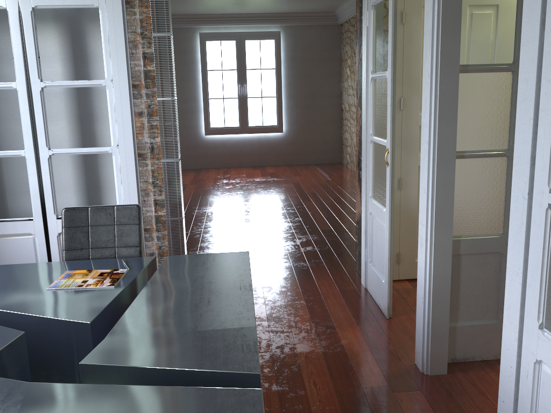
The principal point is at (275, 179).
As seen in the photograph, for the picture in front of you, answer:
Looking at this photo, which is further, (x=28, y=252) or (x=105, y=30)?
(x=28, y=252)

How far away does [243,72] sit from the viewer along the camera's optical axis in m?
9.37

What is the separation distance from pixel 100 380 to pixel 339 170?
7791 millimetres

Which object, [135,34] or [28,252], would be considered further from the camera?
[28,252]

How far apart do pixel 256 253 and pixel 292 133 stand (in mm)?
5545

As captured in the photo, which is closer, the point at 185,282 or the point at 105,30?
the point at 185,282

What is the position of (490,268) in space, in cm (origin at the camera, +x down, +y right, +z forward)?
(48, 116, 258)

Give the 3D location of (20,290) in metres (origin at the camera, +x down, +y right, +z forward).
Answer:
(0.50, -1.16, 2.16)

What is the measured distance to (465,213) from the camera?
2.51 m

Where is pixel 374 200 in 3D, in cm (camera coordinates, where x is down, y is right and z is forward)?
(15, 70, 339)

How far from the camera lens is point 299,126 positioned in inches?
385

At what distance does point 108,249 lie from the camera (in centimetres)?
262

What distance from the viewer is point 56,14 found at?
3.27m

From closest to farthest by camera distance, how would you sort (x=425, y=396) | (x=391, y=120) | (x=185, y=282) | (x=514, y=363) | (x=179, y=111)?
(x=514, y=363)
(x=185, y=282)
(x=425, y=396)
(x=391, y=120)
(x=179, y=111)

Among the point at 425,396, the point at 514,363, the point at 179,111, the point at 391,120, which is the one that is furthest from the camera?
the point at 179,111

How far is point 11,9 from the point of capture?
291cm

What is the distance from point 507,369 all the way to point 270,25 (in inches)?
336

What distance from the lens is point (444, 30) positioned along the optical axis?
2217 mm

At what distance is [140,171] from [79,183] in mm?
643

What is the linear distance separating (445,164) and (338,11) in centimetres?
741

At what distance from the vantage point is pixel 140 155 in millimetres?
3130

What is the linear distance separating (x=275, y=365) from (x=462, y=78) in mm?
1830

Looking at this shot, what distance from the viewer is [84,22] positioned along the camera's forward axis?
10.8 ft
